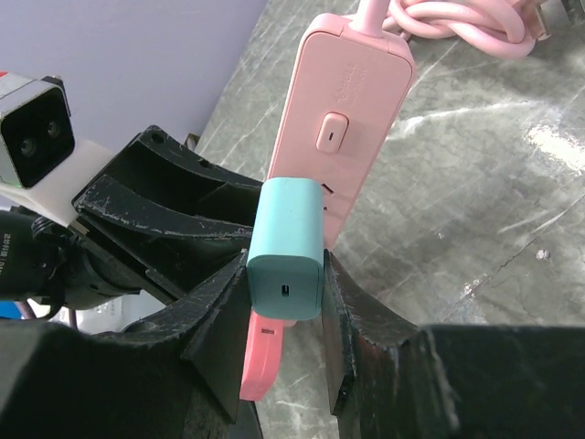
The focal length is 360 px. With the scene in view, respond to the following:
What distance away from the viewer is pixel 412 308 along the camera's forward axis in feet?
0.707

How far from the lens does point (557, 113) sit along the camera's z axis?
0.581 ft

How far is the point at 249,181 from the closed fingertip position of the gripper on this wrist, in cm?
8.7

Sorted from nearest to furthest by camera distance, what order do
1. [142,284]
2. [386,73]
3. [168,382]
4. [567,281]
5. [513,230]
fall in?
1. [168,382]
2. [386,73]
3. [567,281]
4. [513,230]
5. [142,284]

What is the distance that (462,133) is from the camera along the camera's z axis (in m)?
0.217

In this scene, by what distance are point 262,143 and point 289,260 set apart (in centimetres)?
32.4

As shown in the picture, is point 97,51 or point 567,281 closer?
point 567,281

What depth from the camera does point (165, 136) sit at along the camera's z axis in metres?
0.223

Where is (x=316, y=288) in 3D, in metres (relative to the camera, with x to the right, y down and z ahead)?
(0.006, 0.026, 0.132)

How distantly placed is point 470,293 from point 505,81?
12.1 centimetres

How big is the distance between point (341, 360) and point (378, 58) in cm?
10.4

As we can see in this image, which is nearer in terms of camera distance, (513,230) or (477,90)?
(513,230)

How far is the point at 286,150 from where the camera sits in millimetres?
159

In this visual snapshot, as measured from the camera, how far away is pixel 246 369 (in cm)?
19.0

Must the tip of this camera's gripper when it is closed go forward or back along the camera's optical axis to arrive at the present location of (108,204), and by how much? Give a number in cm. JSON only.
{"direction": "forward", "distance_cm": 3.0}

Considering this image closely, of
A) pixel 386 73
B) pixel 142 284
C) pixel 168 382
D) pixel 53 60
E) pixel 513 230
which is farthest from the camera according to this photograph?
pixel 53 60

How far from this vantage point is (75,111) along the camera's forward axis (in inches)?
22.84

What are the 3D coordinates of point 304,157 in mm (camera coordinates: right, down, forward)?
(2, -26, 160)

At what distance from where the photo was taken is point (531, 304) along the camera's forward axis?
0.546 feet

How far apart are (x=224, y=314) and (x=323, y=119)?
0.287 feet

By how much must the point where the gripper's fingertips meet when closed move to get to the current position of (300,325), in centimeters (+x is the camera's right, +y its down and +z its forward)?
(0.6, 7.0, 14.6)

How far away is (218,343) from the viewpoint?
0.093 meters

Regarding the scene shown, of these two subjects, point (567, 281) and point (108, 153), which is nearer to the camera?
point (567, 281)

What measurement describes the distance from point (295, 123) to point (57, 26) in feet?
1.786

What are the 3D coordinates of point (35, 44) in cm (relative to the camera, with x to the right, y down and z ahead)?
(-37.8, -24.8, 50.9)

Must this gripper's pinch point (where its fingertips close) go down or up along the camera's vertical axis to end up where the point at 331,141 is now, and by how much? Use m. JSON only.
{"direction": "up", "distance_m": 0.050}

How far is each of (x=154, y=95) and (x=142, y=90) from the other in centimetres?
2.1
